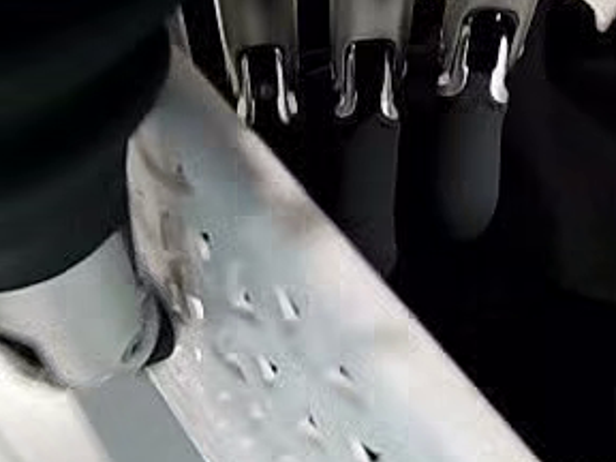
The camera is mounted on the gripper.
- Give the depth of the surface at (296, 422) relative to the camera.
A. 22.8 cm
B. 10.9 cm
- B
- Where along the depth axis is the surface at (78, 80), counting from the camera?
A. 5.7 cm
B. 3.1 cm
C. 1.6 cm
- A
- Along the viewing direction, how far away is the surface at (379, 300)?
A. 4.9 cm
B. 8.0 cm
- B
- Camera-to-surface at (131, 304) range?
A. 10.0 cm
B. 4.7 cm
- A
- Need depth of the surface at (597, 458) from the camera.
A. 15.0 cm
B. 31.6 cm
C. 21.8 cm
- A
